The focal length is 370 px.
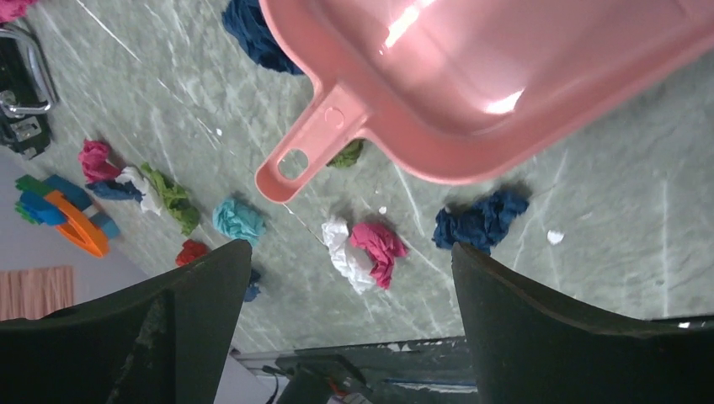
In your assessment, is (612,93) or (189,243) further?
(189,243)

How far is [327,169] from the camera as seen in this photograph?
0.25 metres

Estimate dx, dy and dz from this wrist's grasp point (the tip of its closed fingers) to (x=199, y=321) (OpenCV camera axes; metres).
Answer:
(-0.041, 0.016, -0.045)

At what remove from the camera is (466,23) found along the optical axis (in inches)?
6.01

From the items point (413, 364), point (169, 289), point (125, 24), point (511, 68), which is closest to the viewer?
point (169, 289)

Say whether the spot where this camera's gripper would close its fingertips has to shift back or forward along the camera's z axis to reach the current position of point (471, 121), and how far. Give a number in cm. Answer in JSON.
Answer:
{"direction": "forward", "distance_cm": 2.9}

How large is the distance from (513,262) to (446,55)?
0.435 feet

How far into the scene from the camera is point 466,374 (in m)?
0.34

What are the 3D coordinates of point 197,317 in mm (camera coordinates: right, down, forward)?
(-47, 33, 102)

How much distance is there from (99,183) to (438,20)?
0.40 metres

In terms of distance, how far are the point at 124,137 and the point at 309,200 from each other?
0.734 ft

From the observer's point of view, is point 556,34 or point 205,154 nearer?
point 556,34

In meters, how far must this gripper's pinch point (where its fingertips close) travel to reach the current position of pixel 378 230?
0.11

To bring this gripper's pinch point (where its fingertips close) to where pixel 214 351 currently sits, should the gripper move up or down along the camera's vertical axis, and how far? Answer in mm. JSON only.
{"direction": "down", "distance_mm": 29}

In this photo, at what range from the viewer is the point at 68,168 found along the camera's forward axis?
1.647ft

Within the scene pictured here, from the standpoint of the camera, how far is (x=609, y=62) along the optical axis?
0.14 metres

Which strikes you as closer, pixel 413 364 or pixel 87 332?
pixel 87 332

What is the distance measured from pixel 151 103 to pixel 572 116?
307 mm

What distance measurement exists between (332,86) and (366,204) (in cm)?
10.4

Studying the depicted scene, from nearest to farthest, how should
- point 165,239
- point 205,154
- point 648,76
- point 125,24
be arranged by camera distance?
point 648,76 → point 125,24 → point 205,154 → point 165,239

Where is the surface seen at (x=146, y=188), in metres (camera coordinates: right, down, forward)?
(-0.239, -0.013, 0.399)

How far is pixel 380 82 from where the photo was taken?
0.19 m

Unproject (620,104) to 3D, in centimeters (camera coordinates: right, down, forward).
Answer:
(10.3, -3.8, 14.5)

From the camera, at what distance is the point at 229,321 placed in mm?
127

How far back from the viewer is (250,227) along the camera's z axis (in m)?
0.32

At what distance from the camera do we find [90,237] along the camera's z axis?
53.3 cm
